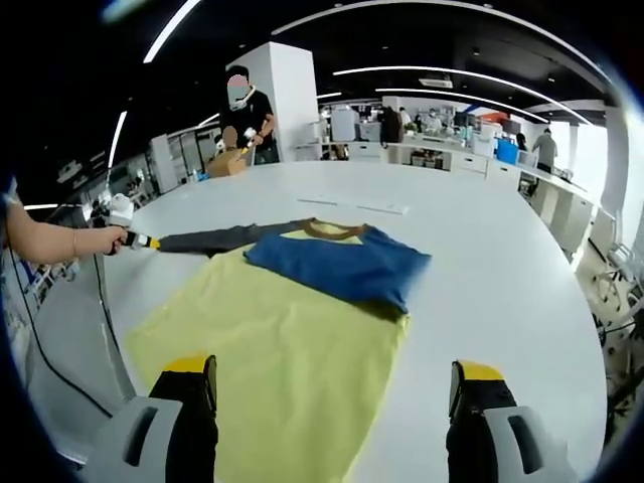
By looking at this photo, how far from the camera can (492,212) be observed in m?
0.450

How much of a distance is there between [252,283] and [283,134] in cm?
289.7

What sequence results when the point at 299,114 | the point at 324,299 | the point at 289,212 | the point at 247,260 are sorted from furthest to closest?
the point at 299,114
the point at 289,212
the point at 247,260
the point at 324,299

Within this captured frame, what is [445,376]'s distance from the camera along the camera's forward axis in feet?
0.527

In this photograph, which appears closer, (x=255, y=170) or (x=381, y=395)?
(x=381, y=395)

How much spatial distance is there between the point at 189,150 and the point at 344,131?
514.7 centimetres

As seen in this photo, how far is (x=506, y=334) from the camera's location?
0.179 m

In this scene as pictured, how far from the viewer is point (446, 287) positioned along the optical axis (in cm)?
26.4

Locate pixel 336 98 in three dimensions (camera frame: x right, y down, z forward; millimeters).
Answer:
(173, -4738, 4870)

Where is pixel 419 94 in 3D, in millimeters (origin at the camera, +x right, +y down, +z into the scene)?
(2469, -4662, 4201)

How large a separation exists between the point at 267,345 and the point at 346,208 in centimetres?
38.3

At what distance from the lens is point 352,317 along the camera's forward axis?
0.788 ft

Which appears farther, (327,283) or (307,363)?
(327,283)

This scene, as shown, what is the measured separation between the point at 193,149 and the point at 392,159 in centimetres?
563.3

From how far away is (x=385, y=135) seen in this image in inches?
77.31

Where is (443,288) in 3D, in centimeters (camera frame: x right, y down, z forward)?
(15.5, 3.8, 26.4)

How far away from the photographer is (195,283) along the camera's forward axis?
313 mm

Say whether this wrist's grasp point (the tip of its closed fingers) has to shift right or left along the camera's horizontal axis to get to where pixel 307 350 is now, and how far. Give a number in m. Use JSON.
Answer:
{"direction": "left", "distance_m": 0.035}

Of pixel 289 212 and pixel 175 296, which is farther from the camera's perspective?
pixel 289 212

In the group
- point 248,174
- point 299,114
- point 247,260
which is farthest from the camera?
point 299,114

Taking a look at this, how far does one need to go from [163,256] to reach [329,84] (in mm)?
6176

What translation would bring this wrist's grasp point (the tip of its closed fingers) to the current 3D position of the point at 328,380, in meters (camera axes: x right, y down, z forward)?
(-0.013, 0.055, 0.047)

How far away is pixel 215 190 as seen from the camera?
2.959ft

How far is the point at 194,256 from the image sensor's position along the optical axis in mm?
404

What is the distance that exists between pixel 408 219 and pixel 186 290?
0.455 metres

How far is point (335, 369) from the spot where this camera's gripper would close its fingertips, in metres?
0.076

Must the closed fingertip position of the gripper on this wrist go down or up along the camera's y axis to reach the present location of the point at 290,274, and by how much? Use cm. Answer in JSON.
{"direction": "up", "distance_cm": 3.5}
